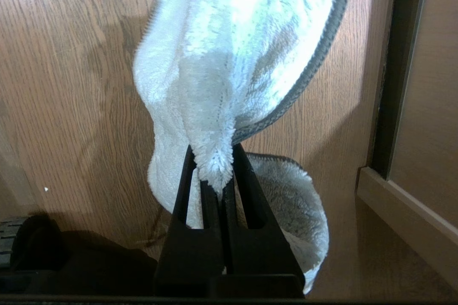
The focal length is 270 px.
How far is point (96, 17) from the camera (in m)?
0.40
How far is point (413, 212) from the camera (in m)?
0.42
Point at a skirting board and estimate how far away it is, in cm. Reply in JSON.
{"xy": [406, 211], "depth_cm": 43.1}
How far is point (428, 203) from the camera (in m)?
0.41
